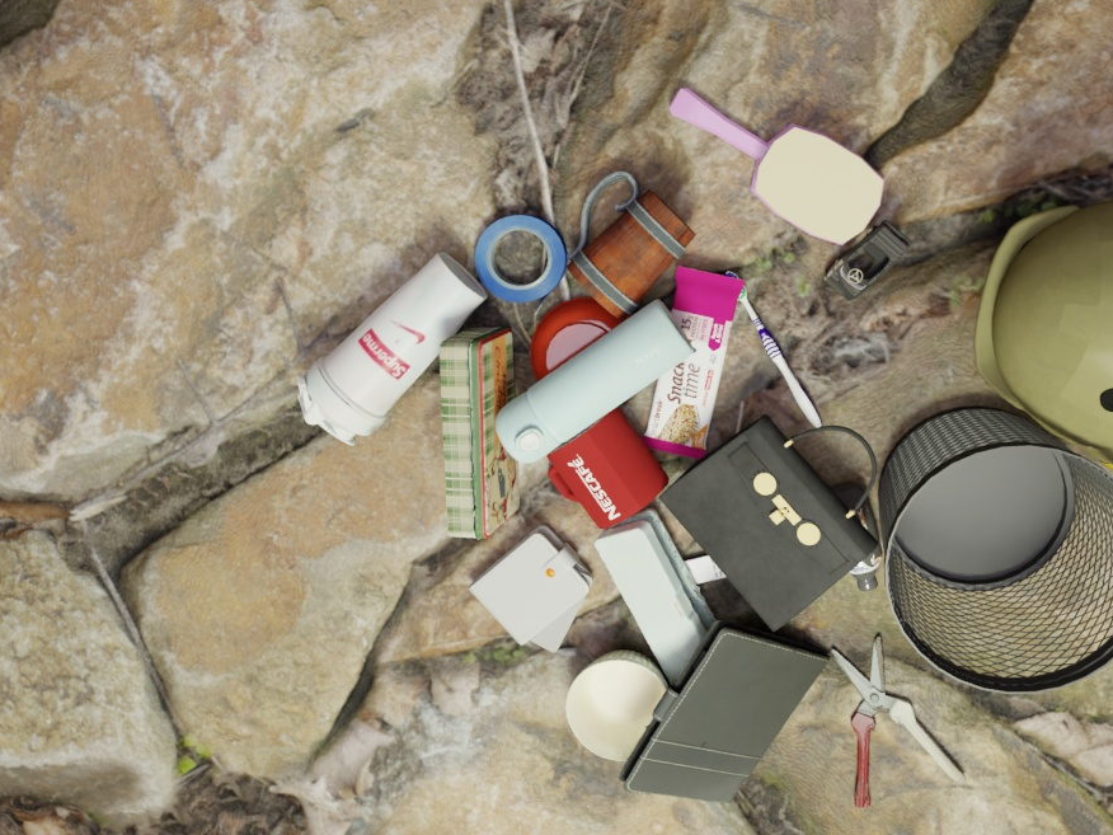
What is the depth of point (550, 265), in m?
1.194
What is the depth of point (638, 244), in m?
1.119
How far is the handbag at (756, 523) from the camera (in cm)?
113.9
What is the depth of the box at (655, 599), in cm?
123.3
